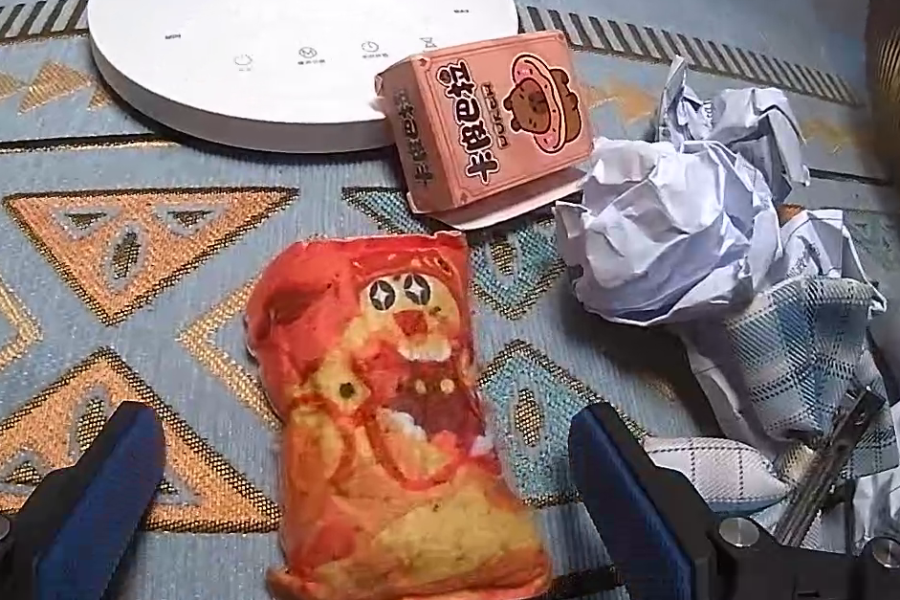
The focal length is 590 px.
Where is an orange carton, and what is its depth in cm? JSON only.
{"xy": [489, 122], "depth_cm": 14.7}
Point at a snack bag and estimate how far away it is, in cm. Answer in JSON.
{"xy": [404, 515], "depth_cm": 9.6}
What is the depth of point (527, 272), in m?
0.15
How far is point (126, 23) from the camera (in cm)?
17.3
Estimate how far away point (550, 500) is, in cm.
12.0
